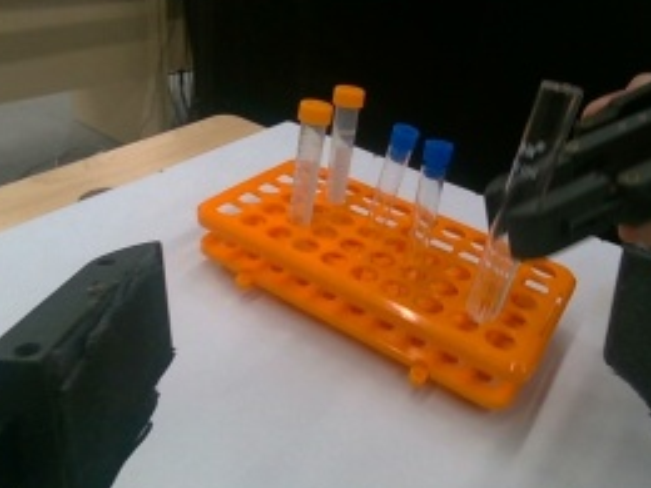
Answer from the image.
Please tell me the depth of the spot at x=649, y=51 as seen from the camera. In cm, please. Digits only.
87.2
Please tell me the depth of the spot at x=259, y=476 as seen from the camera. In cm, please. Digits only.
26.8
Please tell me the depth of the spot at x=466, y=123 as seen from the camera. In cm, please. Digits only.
113.8
